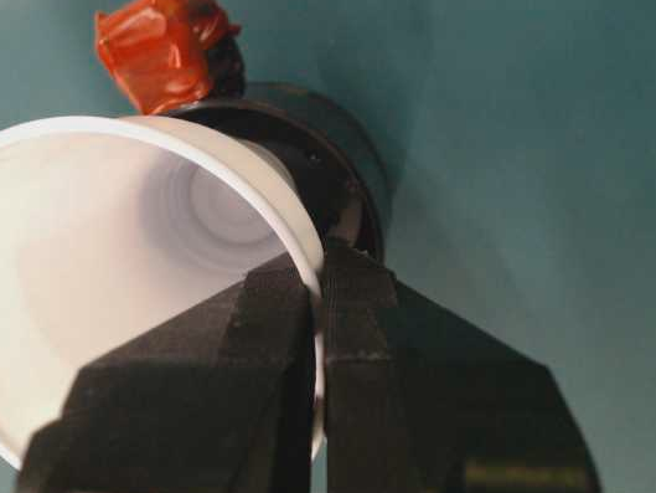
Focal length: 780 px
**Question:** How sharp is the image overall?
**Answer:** The image is somewhat soft and lacks fine detail.

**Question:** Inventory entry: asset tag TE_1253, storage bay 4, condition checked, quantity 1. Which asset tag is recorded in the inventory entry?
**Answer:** TE_1253

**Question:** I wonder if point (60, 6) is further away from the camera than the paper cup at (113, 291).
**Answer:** yes

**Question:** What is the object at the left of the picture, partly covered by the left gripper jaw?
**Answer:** A white cup

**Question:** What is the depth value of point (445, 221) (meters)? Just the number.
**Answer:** 0.247

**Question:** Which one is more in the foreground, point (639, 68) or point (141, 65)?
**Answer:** point (141, 65)

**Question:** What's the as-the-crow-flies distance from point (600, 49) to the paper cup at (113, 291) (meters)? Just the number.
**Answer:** 0.158

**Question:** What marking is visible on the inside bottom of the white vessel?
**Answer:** Concentric circular rings

